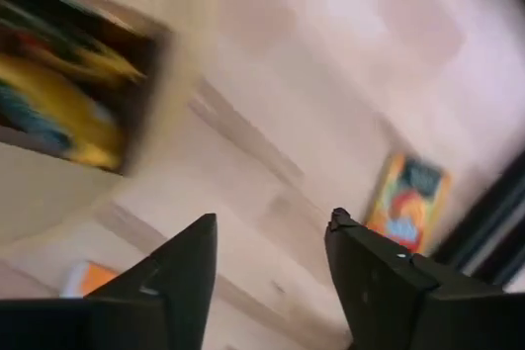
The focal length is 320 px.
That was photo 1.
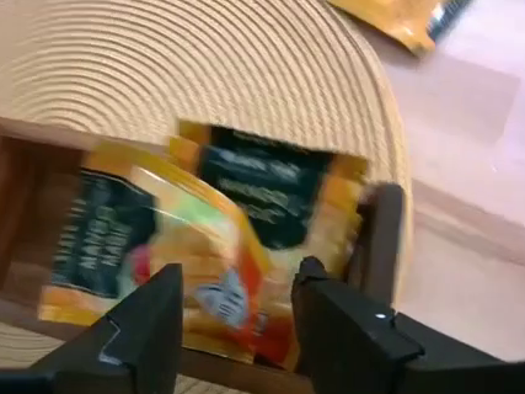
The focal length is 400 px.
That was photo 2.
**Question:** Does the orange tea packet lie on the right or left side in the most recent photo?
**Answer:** Left.

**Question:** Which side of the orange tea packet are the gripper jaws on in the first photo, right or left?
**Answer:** Left.

